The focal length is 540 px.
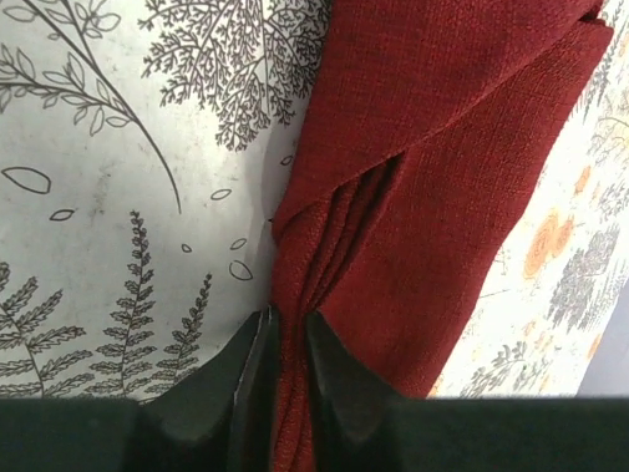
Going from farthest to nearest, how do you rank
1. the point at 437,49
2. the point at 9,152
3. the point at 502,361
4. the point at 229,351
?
the point at 502,361 → the point at 437,49 → the point at 229,351 → the point at 9,152

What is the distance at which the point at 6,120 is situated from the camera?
85mm

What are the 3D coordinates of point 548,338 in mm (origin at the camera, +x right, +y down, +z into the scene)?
(185, 81, 428)

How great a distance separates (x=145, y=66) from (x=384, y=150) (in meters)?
0.059

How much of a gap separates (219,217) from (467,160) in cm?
7.3

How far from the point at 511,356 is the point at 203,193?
0.305m

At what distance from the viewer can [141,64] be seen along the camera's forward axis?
99mm

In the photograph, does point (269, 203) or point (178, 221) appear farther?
point (269, 203)

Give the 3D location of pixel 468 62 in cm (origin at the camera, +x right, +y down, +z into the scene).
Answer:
(3.7, -4.1, 13.0)

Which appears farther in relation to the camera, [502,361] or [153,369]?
[502,361]

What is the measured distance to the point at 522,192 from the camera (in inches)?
6.33

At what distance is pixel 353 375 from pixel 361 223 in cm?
5.9

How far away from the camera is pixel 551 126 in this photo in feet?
0.514

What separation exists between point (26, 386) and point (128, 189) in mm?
44

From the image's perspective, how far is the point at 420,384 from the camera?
174 mm

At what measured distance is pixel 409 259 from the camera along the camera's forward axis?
0.526 feet

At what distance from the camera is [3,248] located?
0.091m

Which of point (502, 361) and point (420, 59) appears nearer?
point (420, 59)

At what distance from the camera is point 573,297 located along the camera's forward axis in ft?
1.451

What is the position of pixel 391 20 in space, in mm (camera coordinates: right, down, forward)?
(18, -49, 124)

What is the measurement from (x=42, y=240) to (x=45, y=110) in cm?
2.4

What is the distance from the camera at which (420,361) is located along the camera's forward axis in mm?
171

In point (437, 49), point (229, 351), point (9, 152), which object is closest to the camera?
point (9, 152)
